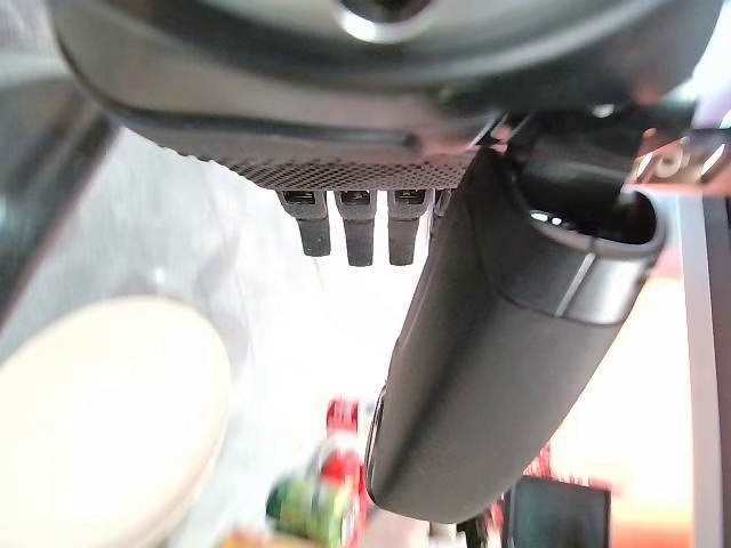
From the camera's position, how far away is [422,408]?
0.072m

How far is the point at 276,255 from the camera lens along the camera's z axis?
460 millimetres

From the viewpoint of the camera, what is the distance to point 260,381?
1.446 ft

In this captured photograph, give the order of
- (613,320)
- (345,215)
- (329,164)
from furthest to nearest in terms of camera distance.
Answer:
1. (345,215)
2. (329,164)
3. (613,320)

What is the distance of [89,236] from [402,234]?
231 mm

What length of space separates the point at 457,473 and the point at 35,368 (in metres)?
0.245

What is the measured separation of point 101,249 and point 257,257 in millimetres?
179

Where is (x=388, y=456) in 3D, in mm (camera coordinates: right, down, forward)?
(2, 42, 88)

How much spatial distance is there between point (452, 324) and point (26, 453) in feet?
0.891

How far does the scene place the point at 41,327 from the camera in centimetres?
21.2

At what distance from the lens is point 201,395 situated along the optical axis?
325 mm

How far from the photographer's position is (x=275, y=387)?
0.471m

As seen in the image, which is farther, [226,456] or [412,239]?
[226,456]

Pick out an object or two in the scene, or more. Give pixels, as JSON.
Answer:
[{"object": "plate", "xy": [103, 422]}]

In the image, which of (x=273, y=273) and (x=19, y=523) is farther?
(x=273, y=273)

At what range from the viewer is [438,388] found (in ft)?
0.221

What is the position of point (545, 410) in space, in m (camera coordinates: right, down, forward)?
(0.031, 0.023, 0.066)

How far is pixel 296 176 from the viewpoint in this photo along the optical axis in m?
0.089
